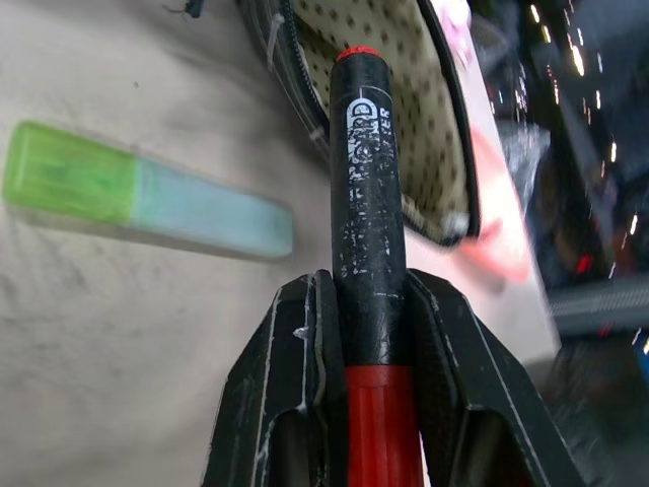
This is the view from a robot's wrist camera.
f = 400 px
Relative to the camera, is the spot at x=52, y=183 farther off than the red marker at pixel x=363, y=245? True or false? true
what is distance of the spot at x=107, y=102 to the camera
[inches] 6.2 inches
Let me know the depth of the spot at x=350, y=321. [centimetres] 8.5 centimetres
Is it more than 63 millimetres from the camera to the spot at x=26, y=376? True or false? true
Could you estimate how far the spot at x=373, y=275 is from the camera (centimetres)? 8.8 centimetres
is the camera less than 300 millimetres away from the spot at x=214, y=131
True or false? true
